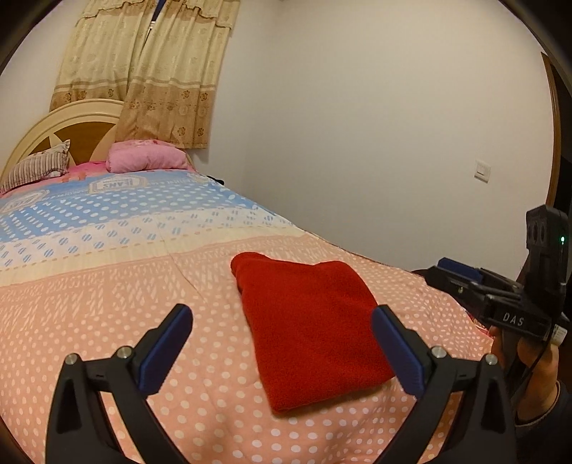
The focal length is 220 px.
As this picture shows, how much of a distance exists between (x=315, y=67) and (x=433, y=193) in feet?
4.123

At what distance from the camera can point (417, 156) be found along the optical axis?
988mm

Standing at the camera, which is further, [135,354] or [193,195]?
[193,195]

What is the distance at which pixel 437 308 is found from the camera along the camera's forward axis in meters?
0.402

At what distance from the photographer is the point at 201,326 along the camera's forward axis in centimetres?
27.5

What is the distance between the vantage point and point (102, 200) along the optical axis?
60.7cm

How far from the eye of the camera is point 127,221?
51.0cm

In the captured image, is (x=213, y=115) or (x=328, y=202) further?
(x=213, y=115)

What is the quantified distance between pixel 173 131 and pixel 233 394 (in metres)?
1.874

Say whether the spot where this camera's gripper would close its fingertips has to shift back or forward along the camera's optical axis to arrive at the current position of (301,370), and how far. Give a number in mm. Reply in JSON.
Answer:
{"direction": "forward", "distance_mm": 77}

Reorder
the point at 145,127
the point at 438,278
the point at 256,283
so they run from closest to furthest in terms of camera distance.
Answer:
the point at 438,278, the point at 256,283, the point at 145,127

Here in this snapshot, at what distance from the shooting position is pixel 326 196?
1522 mm

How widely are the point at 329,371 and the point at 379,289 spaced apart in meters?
0.302

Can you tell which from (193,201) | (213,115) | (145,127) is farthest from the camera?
(213,115)

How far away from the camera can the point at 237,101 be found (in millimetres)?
1764

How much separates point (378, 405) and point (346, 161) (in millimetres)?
1388

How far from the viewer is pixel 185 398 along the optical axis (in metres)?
0.172

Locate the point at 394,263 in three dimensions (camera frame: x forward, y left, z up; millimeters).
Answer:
(1246, -728, -126)

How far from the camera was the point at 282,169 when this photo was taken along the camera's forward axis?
5.841ft

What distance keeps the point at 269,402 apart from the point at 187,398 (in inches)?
3.43

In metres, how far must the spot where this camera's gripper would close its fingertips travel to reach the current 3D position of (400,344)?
0.076

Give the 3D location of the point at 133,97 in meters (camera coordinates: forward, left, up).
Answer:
(1.108, 1.106, 1.114)

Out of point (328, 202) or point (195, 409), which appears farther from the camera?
point (328, 202)

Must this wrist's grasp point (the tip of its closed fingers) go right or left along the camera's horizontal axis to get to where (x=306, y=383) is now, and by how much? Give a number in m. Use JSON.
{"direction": "right", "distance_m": 0.028}

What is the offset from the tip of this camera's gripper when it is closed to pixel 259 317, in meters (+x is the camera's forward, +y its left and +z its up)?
(0.143, 0.025, -0.062)

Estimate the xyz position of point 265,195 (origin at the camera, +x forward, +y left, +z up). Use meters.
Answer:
(2.014, 0.127, 0.450)

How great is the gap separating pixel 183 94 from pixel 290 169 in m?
1.138
